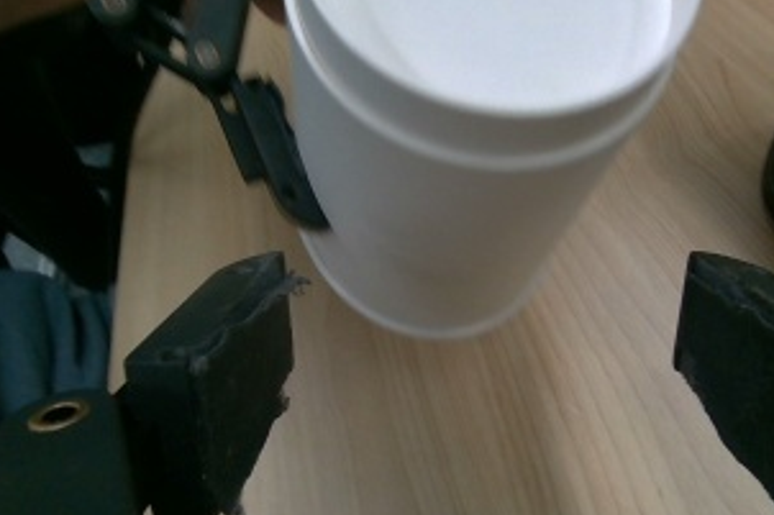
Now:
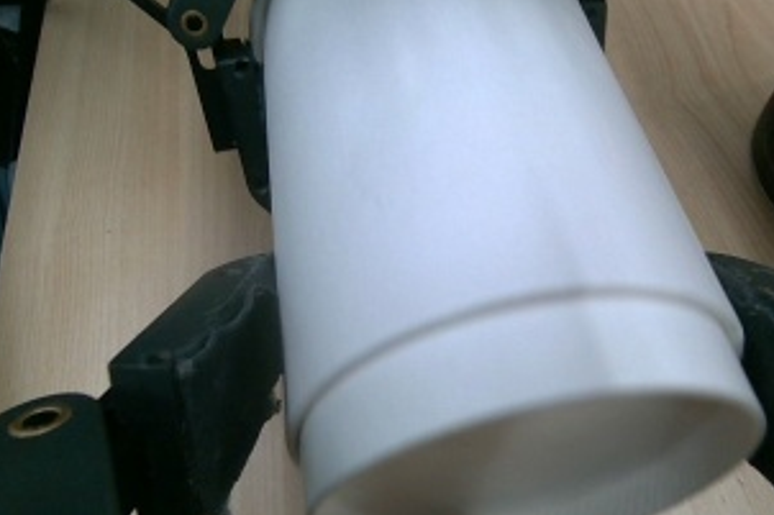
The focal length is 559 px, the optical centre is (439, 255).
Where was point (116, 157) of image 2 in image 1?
[196, 276]
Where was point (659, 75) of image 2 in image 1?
[666, 136]
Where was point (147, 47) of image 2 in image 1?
[214, 177]
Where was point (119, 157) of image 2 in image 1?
[198, 275]
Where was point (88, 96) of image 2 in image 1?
[169, 226]
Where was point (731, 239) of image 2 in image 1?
hidden
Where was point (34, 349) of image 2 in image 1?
hidden
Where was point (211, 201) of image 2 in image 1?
hidden
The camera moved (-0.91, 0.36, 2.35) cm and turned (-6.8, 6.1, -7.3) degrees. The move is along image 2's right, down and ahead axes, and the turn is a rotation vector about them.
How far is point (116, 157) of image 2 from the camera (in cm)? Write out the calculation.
Same point in image 1: (196, 276)
Lens distortion: small
Corrected for the turn = (196, 276) rotated by (6.8, -6.1, 7.3) degrees = (123, 172)
Disparity in y = 172 - 157 = 15 px
Pixels from centre = 172 - 255 = -83 px
Depth = (focal length * move down - pixels from centre * move ahead) / disparity = (559 * 0.36 - (-83) * 2.35) / 15 = (201.24 - (-195.05)) / 15 = 396.29 / 15 = 26.4 cm
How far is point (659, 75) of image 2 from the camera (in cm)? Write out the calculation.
Same point in image 1: (666, 136)
Lens distortion: small
Corrected for the turn = (666, 136) rotated by (6.8, -6.1, 7.3) degrees = (622, 97)
Disparity in x = 622 - 659 = -37 px
Pixels from centre = 622 - 439 = 183 px
Depth = (focal length * move right - pixels from centre * move ahead) / disparity = (559 * (-0.91) - 183 * 2.35) / (-37) = (-508.69 - 430.05) / (-37) = -938.74 / (-37) = 25.4 cm
